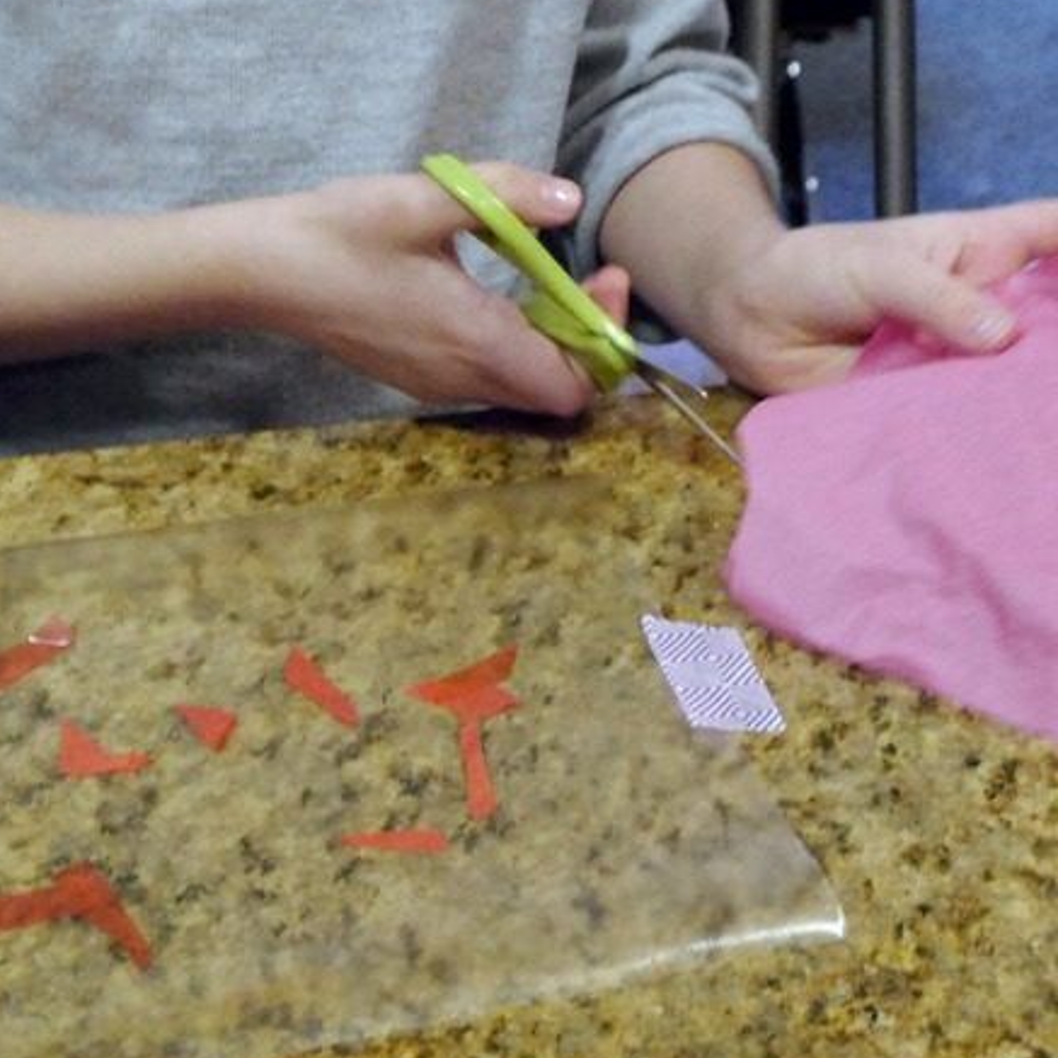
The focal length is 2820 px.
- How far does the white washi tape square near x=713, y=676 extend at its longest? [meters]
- It's 0.048 m long.
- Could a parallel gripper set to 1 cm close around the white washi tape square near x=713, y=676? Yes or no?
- No
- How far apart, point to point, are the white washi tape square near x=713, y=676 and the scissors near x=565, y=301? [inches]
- Straight line: 5.4 in.
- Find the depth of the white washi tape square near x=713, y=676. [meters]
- Roughly 0.760 m.
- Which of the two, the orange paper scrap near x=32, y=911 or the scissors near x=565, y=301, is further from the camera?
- The scissors, by depth.
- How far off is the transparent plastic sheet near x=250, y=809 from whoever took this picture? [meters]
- 0.713 m.
